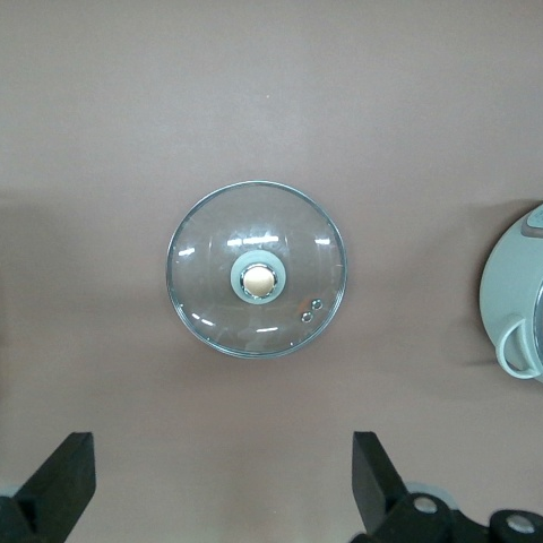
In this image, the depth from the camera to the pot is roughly 0.49m.
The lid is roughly 0.24m across.
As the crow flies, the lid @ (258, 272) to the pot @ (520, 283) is 0.30m.
